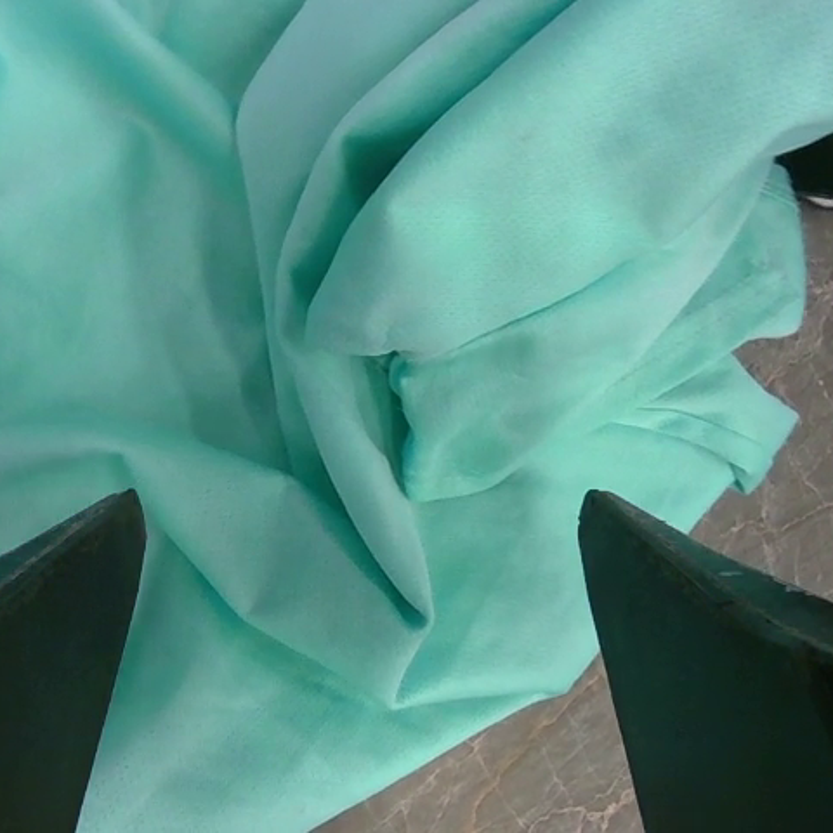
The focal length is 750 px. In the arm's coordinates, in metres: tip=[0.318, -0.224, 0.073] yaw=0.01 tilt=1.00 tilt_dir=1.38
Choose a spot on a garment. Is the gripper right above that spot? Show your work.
Garment: pixel (325, 268)
Spot straight below the gripper: (307, 506)
Gap right in the image ≈ 0.001 m
Gap up in the image ≈ 0.059 m
Image right, in the arm's axes = (cos(yaw), sin(yaw)) = (cos(0.01), sin(0.01)) = (1.000, 0.010)
Image up, in the arm's axes = (-sin(yaw), cos(yaw)) = (-0.010, 1.000)
Move = gap right * image right + gap up * image up = 0.001 * (1.000, 0.010) + 0.059 * (-0.010, 1.000) = (0.000, 0.059) m
New position = tip + move = (0.318, -0.224) + (0.000, 0.059) = (0.318, -0.165) m
Distance to move = sqrt(0.000^2 + 0.059^2) = 0.059 m
Lined up (within 0.02 m)? 0.059 >= 0.02, so no
